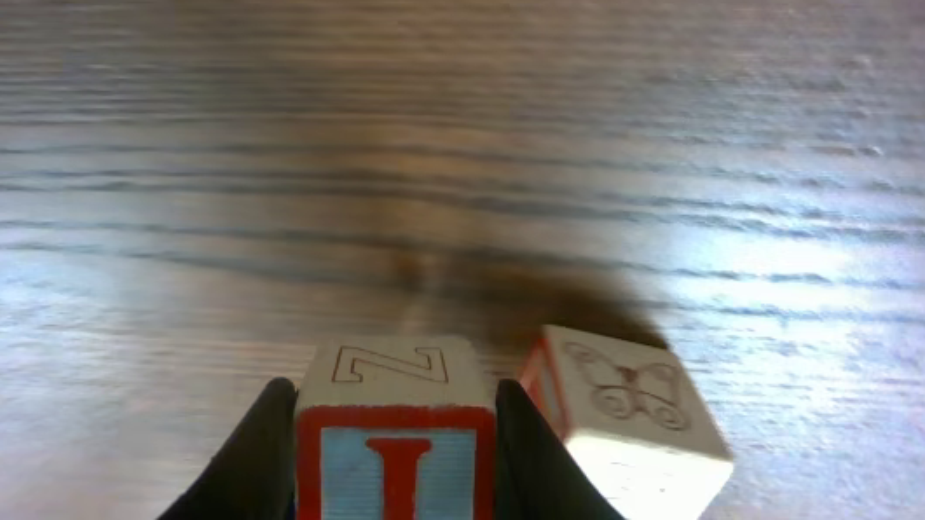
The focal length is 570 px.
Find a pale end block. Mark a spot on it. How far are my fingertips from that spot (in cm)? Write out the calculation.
Where the fingertips would meet: at (391, 411), depth ≈ 9.5 cm
Pale end block: at (395, 407), depth ≈ 8.0 cm
Ahead = object depth - fingertip depth = 8.0 - 9.5 = -1.5 cm
Right of the fingertips ≈ 0.1 cm
Down from the fingertips ≈ -0.6 cm
Total distance = √(ahead² + right² + down²) = √((-1.5)² + 0.1² + (-0.6)²) = 1.6 cm
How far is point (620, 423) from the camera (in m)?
0.11
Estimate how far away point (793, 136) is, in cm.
10.8
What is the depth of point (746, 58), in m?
0.10
